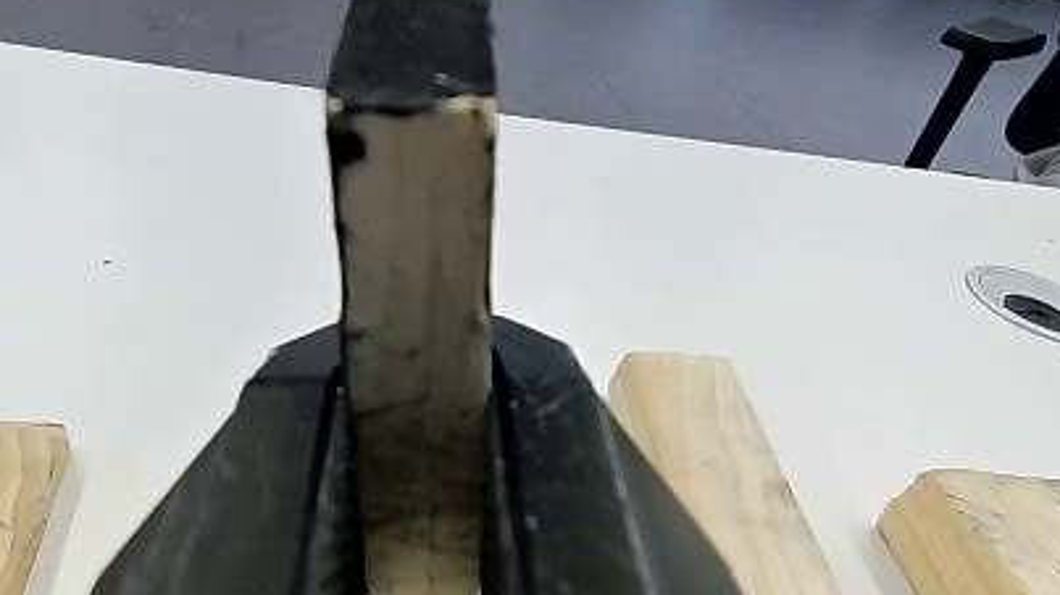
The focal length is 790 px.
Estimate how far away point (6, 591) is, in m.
0.140
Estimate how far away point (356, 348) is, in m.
0.065
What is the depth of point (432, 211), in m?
0.060
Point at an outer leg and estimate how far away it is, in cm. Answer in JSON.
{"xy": [409, 130], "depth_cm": 5.8}
